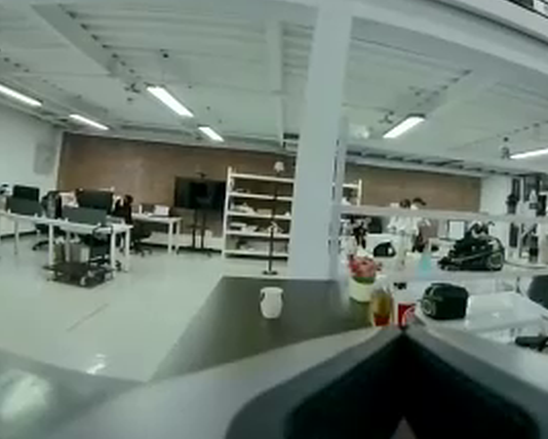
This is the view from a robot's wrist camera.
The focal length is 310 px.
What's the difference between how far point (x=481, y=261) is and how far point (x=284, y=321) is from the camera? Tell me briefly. Compared with point (x=284, y=321), point (x=481, y=261) is farther from the lens by 0.70 m.
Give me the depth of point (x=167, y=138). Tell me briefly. Point (x=167, y=138) lies at roughly 6.61 m from the camera.
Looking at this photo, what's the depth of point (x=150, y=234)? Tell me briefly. Point (x=150, y=234) has a depth from the camera of 6.72 m.
